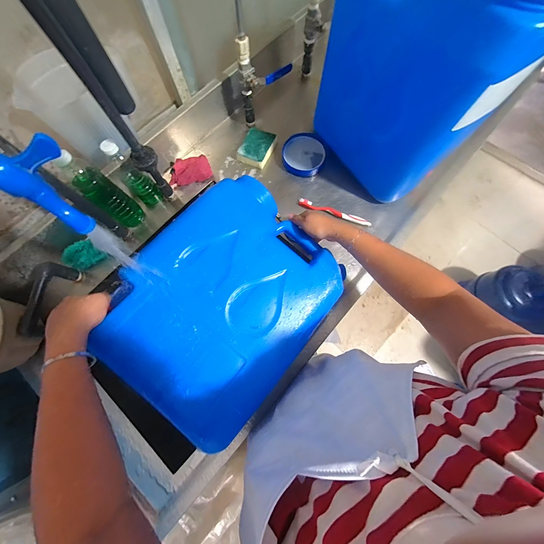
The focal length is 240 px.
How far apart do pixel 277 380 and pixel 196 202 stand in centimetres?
33.0

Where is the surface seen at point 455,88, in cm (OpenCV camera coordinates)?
(26.4, -26.5, 35.0)

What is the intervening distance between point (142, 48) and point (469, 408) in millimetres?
864

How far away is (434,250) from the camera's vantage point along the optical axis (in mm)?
1521

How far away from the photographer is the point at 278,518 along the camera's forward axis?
0.674 feet

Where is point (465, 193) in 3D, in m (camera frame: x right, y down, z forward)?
(1.257, -0.513, 1.581)

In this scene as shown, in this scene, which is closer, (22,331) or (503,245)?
(22,331)

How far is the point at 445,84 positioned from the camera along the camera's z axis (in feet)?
1.171

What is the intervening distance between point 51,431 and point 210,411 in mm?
177

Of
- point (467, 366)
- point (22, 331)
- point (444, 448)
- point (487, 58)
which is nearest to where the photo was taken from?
point (444, 448)

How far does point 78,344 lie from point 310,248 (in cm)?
41.8

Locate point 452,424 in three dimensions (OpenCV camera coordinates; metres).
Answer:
(0.147, 0.125, 0.198)

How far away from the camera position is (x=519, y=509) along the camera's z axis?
140 mm

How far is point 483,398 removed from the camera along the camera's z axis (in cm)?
20.5

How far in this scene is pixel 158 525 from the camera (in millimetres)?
460

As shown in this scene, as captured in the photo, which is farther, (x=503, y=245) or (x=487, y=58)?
(x=503, y=245)

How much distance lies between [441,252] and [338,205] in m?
1.248

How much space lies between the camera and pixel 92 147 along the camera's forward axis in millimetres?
517

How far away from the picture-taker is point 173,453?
1.656 feet

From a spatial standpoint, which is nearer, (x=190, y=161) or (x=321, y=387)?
(x=321, y=387)

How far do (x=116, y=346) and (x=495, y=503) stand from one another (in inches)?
16.72

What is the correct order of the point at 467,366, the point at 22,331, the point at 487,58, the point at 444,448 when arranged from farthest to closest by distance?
the point at 22,331 → the point at 487,58 → the point at 467,366 → the point at 444,448

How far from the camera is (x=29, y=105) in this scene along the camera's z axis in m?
0.442
